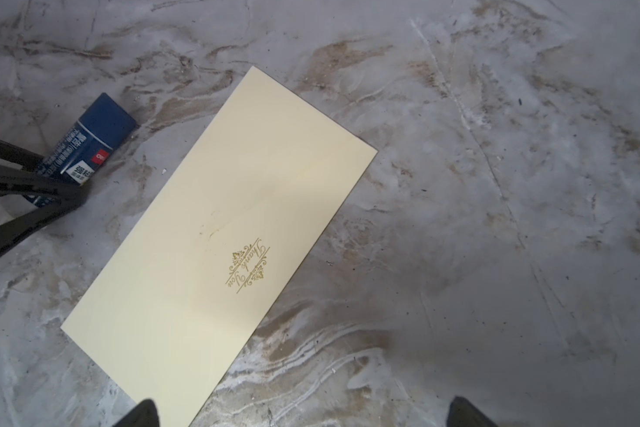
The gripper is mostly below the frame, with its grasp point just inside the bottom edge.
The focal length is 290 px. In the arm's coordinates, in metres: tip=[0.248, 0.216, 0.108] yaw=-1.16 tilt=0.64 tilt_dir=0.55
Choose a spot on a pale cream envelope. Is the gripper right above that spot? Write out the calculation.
Pale cream envelope: at (166, 317)
Spot straight below the gripper: (317, 356)
Error right in the image ≈ -0.100 m
Error up in the image ≈ 0.024 m
Image right, in the arm's axes = (cos(yaw), sin(yaw)) = (cos(-1.16), sin(-1.16)) = (0.399, -0.917)
Image up, in the arm's axes = (-sin(yaw), cos(yaw)) = (0.917, 0.399)
Move = error right × image right + error up × image up = -0.100 × (0.399, -0.917) + 0.024 × (0.917, 0.399) = (-0.018, 0.101) m
New position = tip + move = (0.248, 0.216) + (-0.018, 0.101) = (0.230, 0.317) m
Length of the move = √((-0.018)² + 0.101²) = 0.103 m
Lined up (within 0.02 m)? 0.103 ≥ 0.02, so no
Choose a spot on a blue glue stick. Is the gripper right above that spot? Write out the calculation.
Blue glue stick: at (105, 124)
Spot straight below the gripper: (317, 356)
Error right in the image ≈ -0.142 m
Error up in the image ≈ 0.147 m
Image right, in the arm's axes = (cos(yaw), sin(yaw)) = (cos(-1.16), sin(-1.16)) = (0.399, -0.917)
Image up, in the arm's axes = (-sin(yaw), cos(yaw)) = (0.917, 0.399)
Move = error right × image right + error up × image up = -0.142 × (0.399, -0.917) + 0.147 × (0.917, 0.399) = (0.078, 0.189) m
New position = tip + move = (0.248, 0.216) + (0.078, 0.189) = (0.326, 0.405) m
Length of the move = √(0.078² + 0.189²) = 0.204 m
Lined up (within 0.02 m)? 0.204 ≥ 0.02, so no
